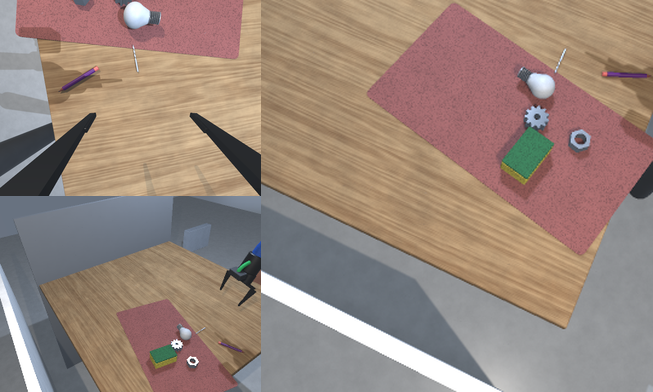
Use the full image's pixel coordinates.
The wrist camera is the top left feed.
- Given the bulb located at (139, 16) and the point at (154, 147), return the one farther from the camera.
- The point at (154, 147).
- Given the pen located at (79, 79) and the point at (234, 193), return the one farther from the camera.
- The point at (234, 193).
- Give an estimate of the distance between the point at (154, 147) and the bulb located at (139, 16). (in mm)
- 306 millimeters.
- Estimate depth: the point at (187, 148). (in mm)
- 306 millimeters.
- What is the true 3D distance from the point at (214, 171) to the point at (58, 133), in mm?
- 417 millimeters.
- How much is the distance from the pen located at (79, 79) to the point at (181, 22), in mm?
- 288 millimeters.
